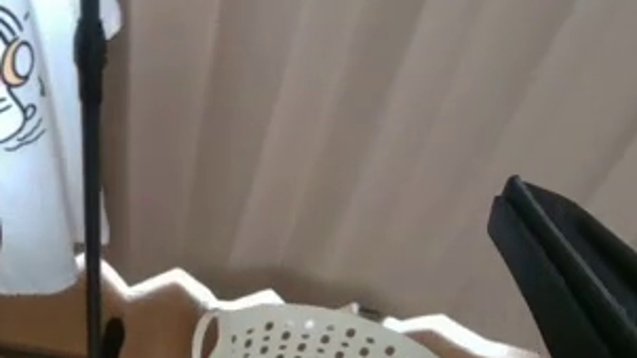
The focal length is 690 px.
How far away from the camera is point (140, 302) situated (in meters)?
1.35

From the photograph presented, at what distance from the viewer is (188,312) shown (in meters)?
1.36

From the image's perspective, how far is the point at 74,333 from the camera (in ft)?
4.09

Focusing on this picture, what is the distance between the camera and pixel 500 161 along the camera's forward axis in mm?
1101

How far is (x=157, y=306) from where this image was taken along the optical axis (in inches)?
53.10

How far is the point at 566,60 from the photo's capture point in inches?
38.29

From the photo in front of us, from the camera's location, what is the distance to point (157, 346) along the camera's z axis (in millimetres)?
1288

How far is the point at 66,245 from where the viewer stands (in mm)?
996

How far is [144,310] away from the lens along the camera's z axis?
1333mm
